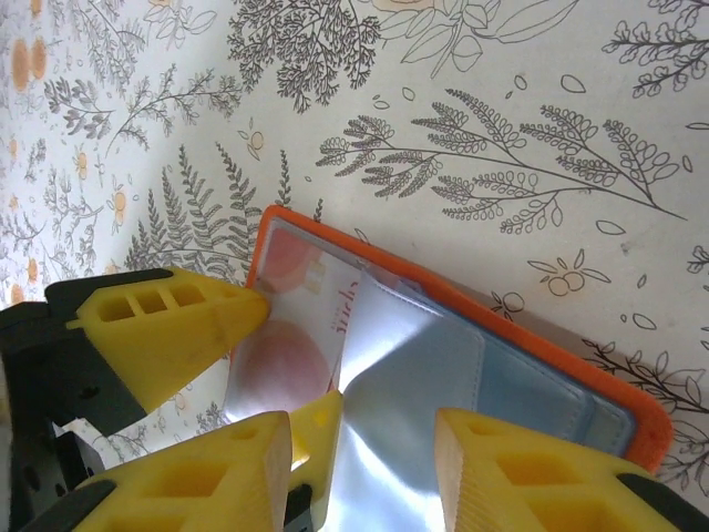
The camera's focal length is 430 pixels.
Operator: Depth reading at the point at column 513, row 36?
Robot: 11.5 cm.
Operator: Depth of the point at column 264, row 466 from the viewer?
Robot: 7.1 cm.
Operator: The point at column 595, row 374 is less than 5 cm from camera, true? Return a boolean.
Robot: False
Operator: Could you estimate how far the point at column 572, row 50 is from the camera?
Robot: 10.7 cm.
Operator: How far is the point at column 618, row 141 from where the picture was taken?
Robot: 10.2 cm.
Operator: how far away is the point at column 616, row 238 from the camera in this shot
Robot: 10.4 cm.
Operator: I want to know how far the point at column 456, row 132 is from the camera.
Robot: 12.7 cm.
